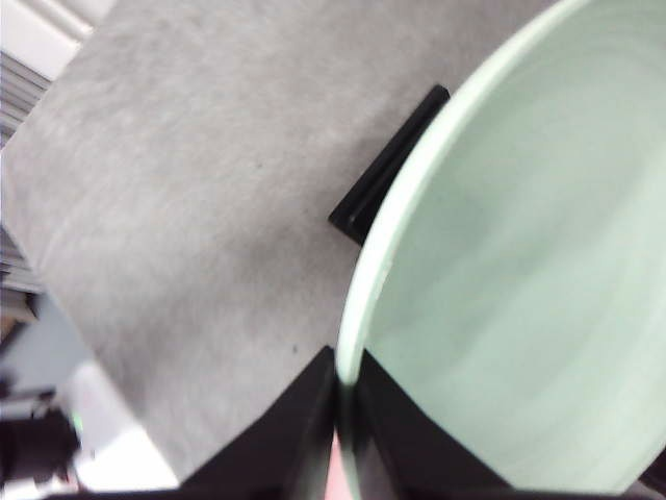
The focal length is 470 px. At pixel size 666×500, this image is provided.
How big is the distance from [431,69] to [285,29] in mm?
168

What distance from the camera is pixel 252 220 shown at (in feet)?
1.442

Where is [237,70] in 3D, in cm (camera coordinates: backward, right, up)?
(-49.2, -10.8, 18.6)

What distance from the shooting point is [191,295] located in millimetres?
443

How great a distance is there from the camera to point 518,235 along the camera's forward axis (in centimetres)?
16.3

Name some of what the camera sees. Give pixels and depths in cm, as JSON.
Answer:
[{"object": "rack", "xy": [390, 168], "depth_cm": 31.2}]

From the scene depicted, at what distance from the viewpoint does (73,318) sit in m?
0.490

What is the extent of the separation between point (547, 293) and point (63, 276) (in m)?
0.501

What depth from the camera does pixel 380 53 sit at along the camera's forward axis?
43.2cm

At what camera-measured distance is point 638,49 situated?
0.455 feet

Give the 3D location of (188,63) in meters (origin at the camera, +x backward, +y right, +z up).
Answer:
(-0.521, -0.168, 0.205)

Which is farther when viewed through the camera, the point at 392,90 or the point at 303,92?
the point at 303,92

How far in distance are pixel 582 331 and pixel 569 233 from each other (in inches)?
2.04

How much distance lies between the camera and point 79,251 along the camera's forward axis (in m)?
0.511

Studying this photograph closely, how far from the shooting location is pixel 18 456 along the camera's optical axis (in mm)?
398

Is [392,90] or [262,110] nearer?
[392,90]

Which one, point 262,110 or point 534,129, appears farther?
point 262,110

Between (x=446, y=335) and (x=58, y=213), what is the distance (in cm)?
52.6
